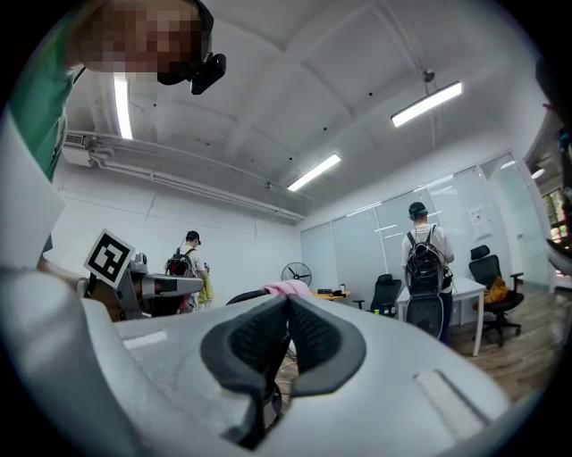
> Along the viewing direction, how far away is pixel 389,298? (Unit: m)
It's 1.786 m away.
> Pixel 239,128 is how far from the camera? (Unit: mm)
2387 mm or so.
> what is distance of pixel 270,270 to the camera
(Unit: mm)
Depth: 3547 mm.
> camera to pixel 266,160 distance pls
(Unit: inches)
About 130.4 in.
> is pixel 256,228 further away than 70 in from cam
Yes.
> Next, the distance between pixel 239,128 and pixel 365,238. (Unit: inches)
Around 140.1 in.
